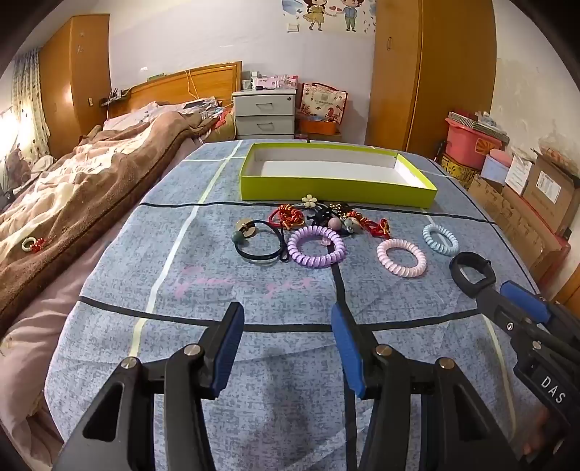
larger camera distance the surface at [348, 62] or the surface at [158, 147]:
surface at [348, 62]
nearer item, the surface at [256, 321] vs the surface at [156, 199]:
surface at [256, 321]
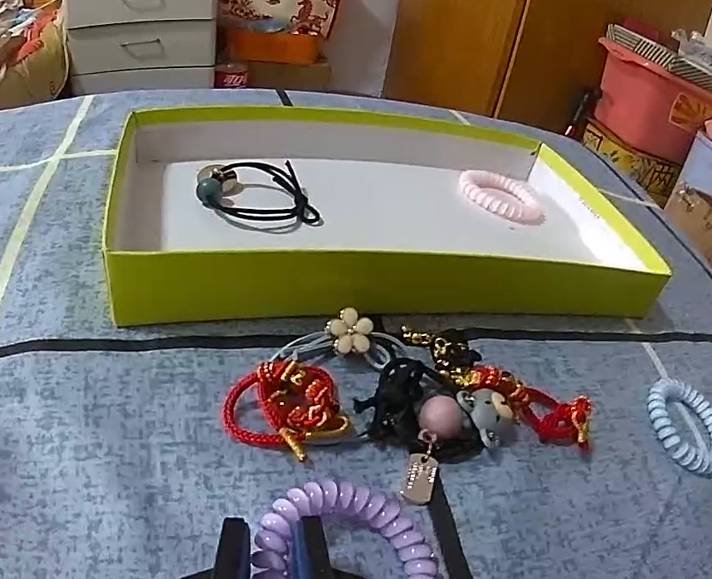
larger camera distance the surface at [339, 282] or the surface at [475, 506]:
surface at [339, 282]
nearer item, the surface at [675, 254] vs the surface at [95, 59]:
surface at [675, 254]
